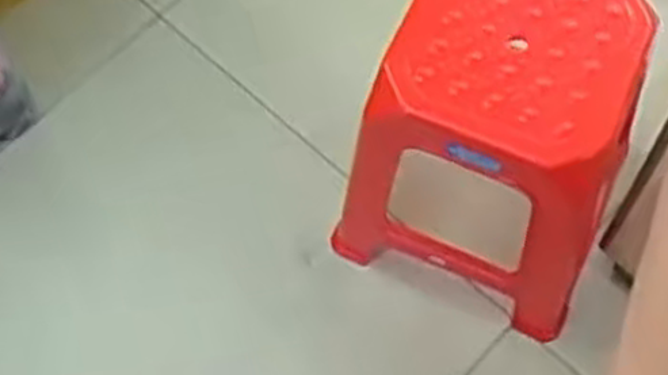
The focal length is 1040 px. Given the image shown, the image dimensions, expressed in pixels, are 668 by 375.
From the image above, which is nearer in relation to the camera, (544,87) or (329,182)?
(544,87)

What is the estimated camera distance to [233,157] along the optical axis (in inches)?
66.20

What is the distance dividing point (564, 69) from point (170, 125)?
2.247 feet

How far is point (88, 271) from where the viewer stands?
5.669 feet

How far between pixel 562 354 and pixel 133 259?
0.70m

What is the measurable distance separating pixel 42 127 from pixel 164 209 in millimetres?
235

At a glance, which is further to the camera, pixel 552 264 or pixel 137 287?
pixel 137 287

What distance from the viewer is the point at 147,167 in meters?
1.67

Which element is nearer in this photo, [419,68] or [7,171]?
[419,68]

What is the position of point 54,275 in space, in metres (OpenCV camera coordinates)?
(-0.458, 0.144, 1.711)

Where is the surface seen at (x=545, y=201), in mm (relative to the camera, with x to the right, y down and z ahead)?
(250, 16, 1237)

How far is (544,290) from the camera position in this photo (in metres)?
1.45

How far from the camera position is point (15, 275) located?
1.68 metres

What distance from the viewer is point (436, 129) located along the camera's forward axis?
1197 millimetres

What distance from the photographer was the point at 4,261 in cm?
167.1

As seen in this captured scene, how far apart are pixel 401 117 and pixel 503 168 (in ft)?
0.45

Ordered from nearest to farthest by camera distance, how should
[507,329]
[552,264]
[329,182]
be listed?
[552,264] < [507,329] < [329,182]

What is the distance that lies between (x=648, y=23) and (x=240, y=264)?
81.8 cm

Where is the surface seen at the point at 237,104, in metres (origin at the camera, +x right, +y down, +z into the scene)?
(-0.152, -0.131, 1.647)

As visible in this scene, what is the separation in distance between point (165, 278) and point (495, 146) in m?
0.76

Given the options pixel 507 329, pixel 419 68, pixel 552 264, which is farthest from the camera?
pixel 507 329

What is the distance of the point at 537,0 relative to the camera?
125.7 cm

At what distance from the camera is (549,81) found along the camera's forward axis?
1210 millimetres
